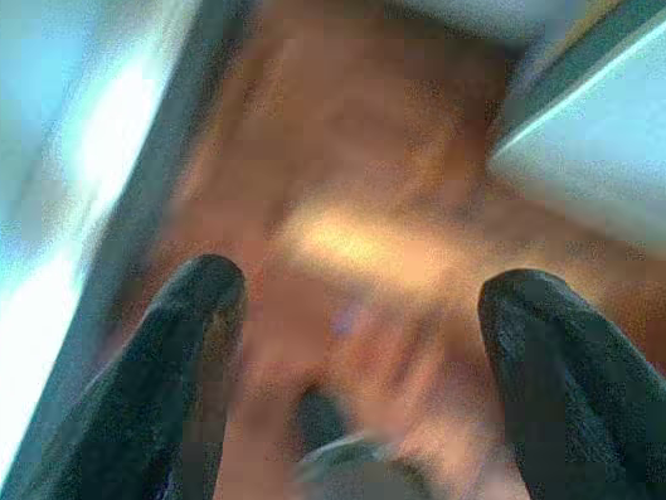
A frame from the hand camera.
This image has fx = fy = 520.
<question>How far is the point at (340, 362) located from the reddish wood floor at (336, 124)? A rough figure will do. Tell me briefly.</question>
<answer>Roughly 0.35m in a straight line.</answer>
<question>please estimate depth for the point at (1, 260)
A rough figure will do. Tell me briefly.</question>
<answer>Roughly 0.49m.</answer>
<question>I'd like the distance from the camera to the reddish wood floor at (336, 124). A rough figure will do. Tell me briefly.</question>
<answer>The camera is 0.78m from the reddish wood floor at (336, 124).</answer>
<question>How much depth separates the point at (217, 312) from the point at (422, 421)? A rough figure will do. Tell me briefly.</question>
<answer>Something like 0.59m.</answer>
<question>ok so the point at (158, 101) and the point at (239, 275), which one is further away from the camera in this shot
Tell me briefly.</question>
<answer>Probably the point at (158, 101).</answer>
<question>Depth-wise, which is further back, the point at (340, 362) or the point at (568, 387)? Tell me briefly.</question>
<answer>That would be the point at (340, 362).</answer>
